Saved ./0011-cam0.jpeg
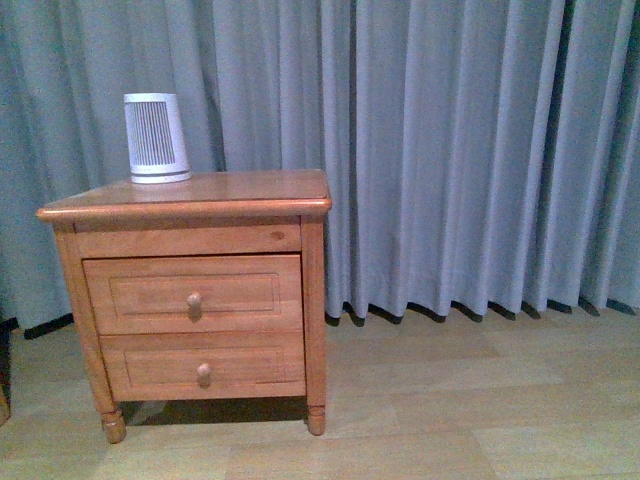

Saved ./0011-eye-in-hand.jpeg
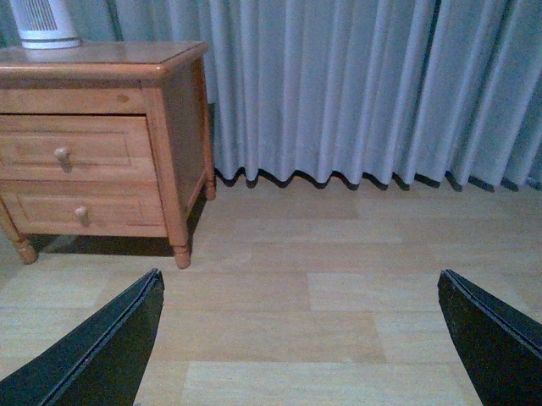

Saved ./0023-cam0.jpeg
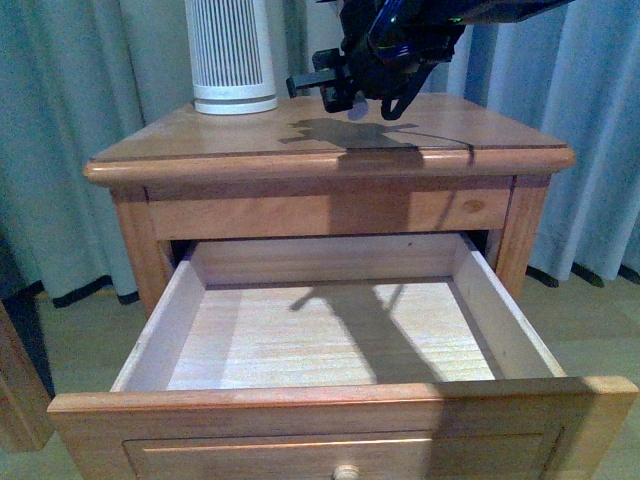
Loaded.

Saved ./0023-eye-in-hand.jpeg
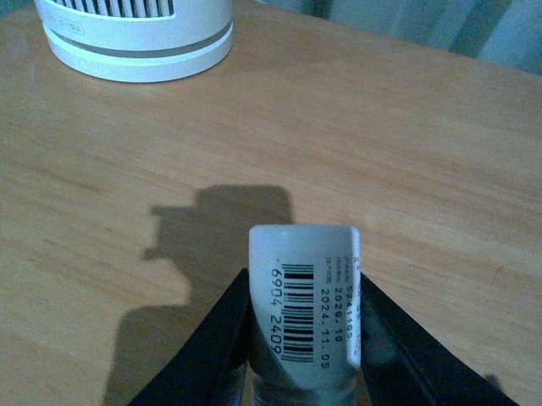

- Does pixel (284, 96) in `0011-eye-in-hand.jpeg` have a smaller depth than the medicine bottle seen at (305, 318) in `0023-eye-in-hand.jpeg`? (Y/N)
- N
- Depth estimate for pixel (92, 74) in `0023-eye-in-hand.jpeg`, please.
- roughly 218 mm
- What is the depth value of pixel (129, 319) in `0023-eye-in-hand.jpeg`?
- roughly 125 mm
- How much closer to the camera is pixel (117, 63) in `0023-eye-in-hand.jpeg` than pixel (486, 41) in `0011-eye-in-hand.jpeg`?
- 728 mm
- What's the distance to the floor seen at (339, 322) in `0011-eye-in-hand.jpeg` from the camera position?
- roughly 740 mm
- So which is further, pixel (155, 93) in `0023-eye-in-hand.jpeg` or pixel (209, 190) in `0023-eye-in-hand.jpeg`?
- pixel (155, 93) in `0023-eye-in-hand.jpeg`
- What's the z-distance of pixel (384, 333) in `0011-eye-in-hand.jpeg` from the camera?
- roughly 715 mm
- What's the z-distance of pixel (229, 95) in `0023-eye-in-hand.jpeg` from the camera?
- roughly 222 mm
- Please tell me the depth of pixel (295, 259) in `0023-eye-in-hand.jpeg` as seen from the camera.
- roughly 80 mm
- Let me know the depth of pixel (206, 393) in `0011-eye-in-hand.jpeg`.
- roughly 599 mm
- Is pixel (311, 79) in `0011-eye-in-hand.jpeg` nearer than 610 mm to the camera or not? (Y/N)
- N
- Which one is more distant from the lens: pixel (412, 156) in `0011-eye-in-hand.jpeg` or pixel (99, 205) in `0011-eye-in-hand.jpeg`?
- pixel (412, 156) in `0011-eye-in-hand.jpeg`
